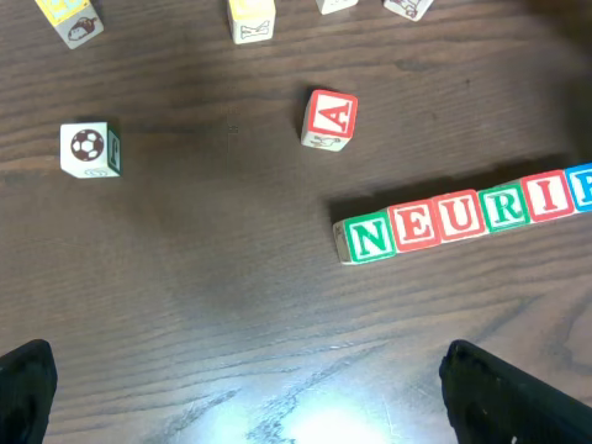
Operator: Is the cube at (x=250, y=24) on the gripper's line, within 4.5 cm?
Robot: No.
Operator: Check: the block at (x=89, y=141) lies to the left of the end effector?
Robot: Yes.
Operator: how much further forward from fingertips to the block at (x=89, y=141)
Reply in plain English.
Robot: It's 18.0 cm.
